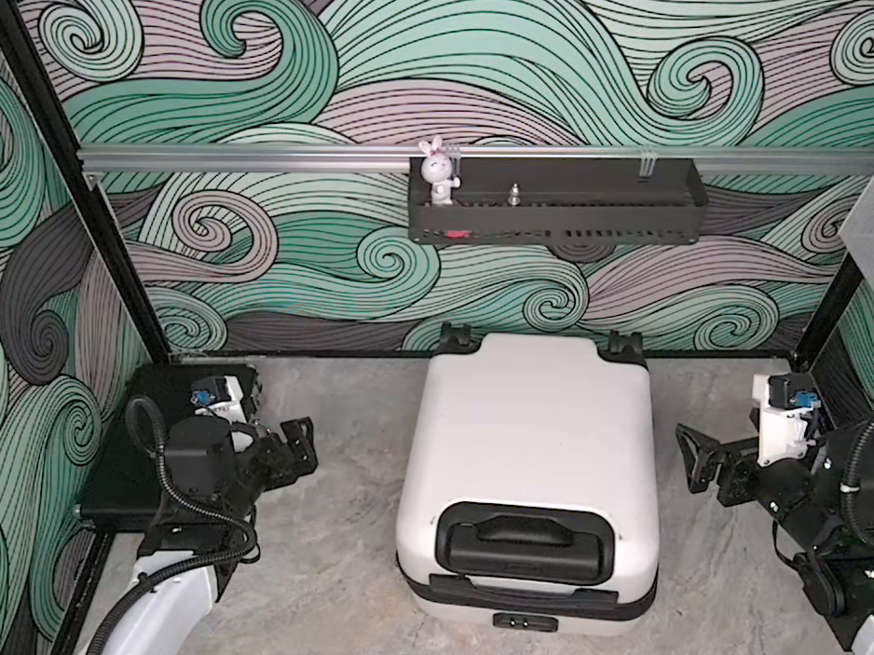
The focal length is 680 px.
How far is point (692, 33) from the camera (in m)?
0.855
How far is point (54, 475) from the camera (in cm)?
95.6
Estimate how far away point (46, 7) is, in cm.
83.6
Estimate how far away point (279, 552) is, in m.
0.980
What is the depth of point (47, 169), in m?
0.941
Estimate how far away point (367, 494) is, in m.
1.047
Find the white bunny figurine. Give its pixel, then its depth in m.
(436, 167), 0.894 m
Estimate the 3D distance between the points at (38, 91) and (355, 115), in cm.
41.0
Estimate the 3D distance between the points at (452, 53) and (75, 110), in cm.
52.5
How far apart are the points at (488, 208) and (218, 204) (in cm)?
42.3
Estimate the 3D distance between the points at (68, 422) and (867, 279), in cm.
115.8
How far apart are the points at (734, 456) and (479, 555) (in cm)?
29.0
